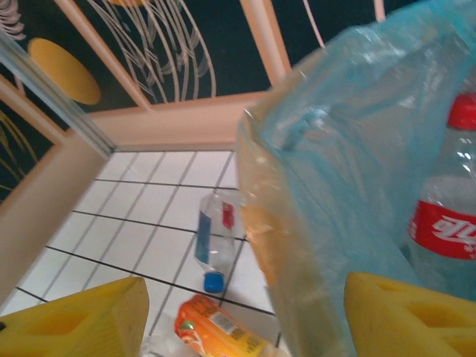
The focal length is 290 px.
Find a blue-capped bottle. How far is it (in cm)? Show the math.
Pixel: (214, 242)
Endpoints: (196, 241), (233, 242)
Size in the image = √((233 - 196)² + (242 - 241)²) = 37 px
Physical size ≈ 5.9 cm
Depth = focal length × physical size / size in the image = 290 × 5.9 / 37 = 46.2 cm
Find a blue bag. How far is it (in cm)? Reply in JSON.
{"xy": [349, 140], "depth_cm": 19.5}
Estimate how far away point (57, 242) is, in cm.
69.1
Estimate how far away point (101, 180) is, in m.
0.782
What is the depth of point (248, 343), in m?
0.335
